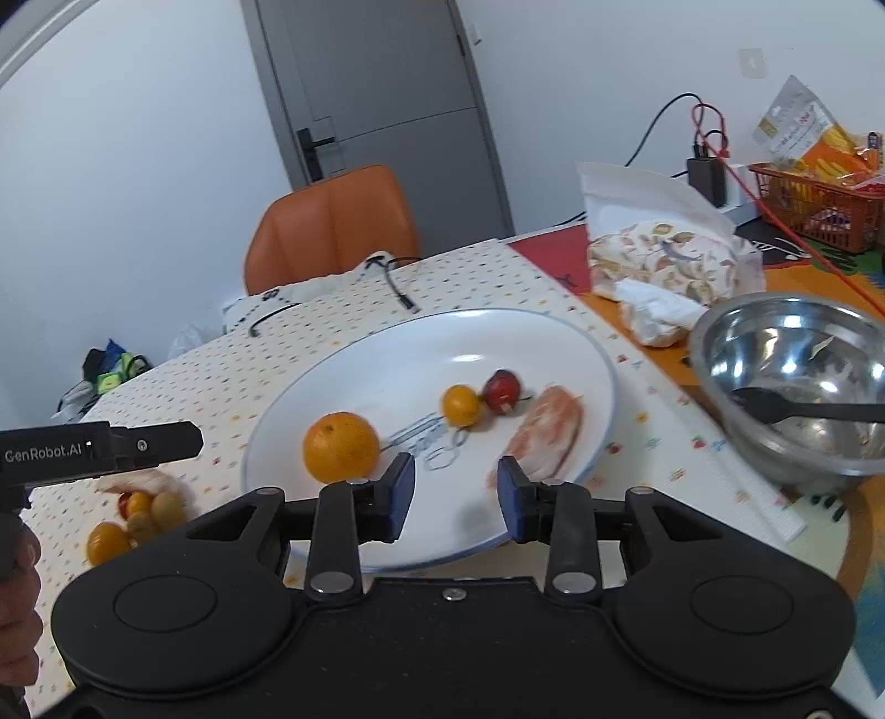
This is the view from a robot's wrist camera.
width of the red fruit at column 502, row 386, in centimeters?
2.4
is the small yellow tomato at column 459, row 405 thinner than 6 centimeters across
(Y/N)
Y
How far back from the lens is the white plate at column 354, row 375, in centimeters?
28.9
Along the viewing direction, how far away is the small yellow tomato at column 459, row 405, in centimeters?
22.9
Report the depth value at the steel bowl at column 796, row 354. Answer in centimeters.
17.9
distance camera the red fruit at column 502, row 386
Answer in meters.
0.231
